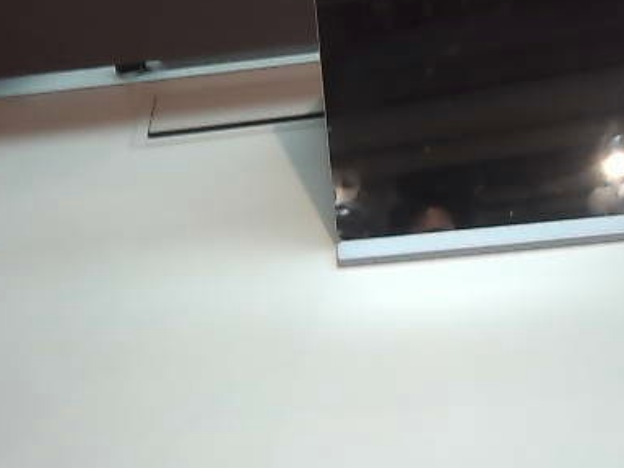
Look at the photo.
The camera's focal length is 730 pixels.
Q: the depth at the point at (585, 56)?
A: 44.7 cm or so.
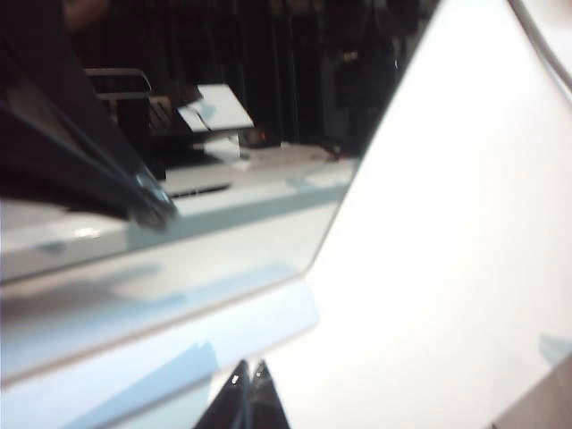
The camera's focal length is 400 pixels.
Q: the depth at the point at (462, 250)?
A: 21.3 cm or so.
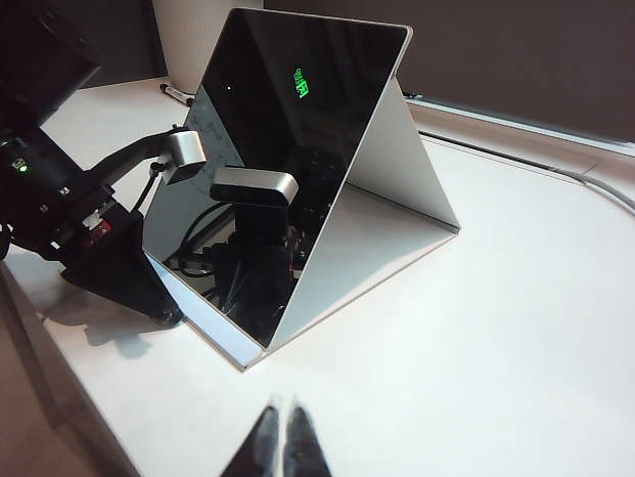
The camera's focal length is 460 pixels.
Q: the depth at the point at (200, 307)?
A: 36.7 cm or so.
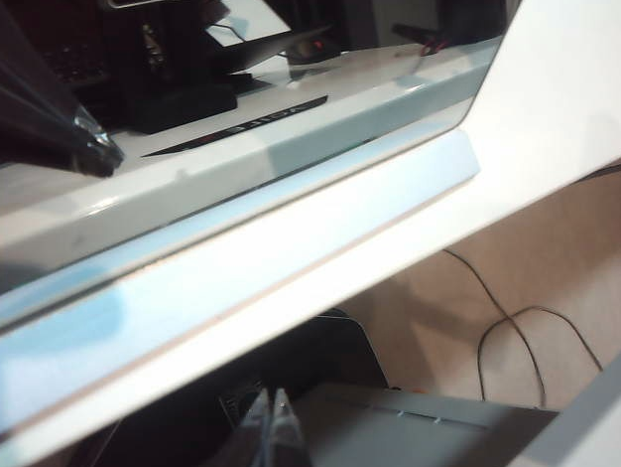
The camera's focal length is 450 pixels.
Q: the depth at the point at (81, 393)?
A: 11.7 cm or so.
